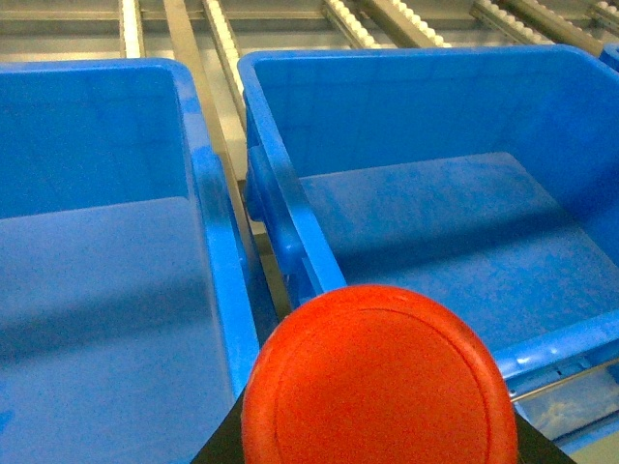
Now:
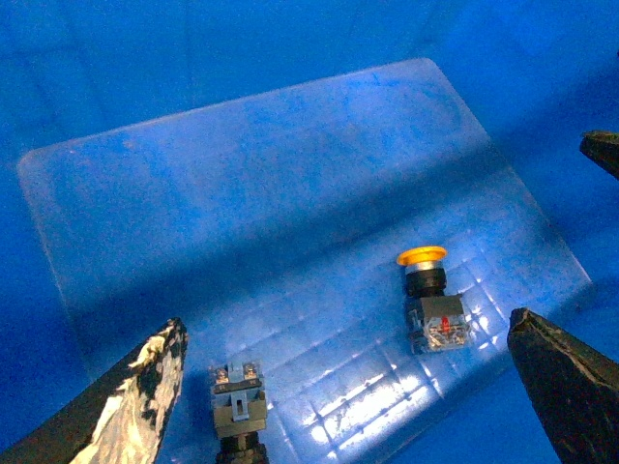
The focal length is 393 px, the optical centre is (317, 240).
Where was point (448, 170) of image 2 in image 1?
[524, 221]
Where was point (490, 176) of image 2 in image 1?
[560, 228]
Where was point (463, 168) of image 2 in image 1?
[537, 221]
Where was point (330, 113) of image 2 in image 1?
[436, 180]
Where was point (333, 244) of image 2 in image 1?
[440, 256]
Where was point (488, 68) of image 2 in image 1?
[552, 154]
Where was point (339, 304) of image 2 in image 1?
[446, 292]
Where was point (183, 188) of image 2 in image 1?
[344, 213]
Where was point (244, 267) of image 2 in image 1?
[382, 260]
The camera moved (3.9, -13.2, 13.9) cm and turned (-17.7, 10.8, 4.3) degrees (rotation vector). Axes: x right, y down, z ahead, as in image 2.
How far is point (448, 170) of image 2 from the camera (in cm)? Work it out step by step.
Same point in image 1: (524, 221)
Lens distortion: small
Without the rotation = (524, 221) rotated by (17.7, -10.8, -4.3) degrees = (441, 87)
Shift in y = 87 - 170 = -83 px
Pixels from centre = 87 - 240 = -153 px
Depth = (focal length · move down - pixels from centre · move ahead) / shift = (393 · (-13.2) - (-153) · 13.9) / (-83) = (-5187.6 - (-2126.7)) / (-83) = -3060.9 / (-83) = 36.9 cm
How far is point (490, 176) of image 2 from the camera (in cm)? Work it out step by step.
Same point in image 1: (560, 228)
Lens distortion: small
Without the rotation = (560, 228) rotated by (17.7, -10.8, -4.3) degrees = (473, 93)
Shift in y = 93 - 176 = -83 px
Pixels from centre = 93 - 240 = -147 px
Depth = (focal length · move down - pixels from centre · move ahead) / shift = (393 · (-13.2) - (-147) · 13.9) / (-83) = (-5187.6 - (-2043.3)) / (-83) = -3144.3 / (-83) = 37.9 cm
